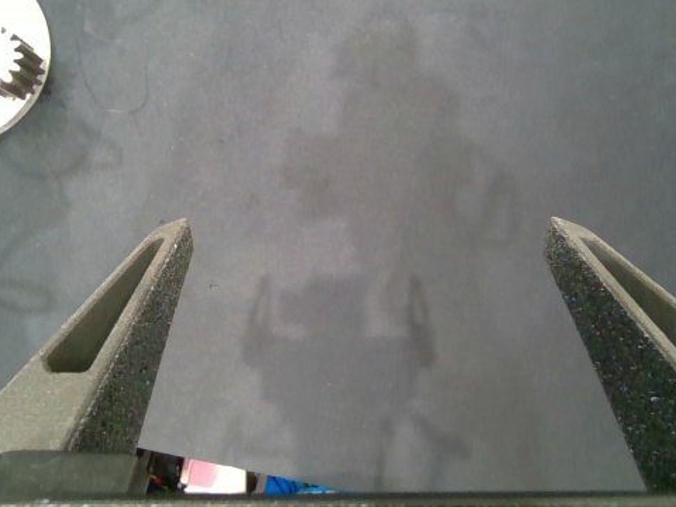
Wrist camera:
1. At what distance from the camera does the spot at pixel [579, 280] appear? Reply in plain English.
From the viewpoint of this photo, the spot at pixel [579, 280] is 4.2 in away.
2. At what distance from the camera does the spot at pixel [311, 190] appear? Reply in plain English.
From the viewpoint of this photo, the spot at pixel [311, 190] is 12.9 in away.
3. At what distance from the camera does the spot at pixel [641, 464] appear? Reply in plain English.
From the viewpoint of this photo, the spot at pixel [641, 464] is 3.4 in away.
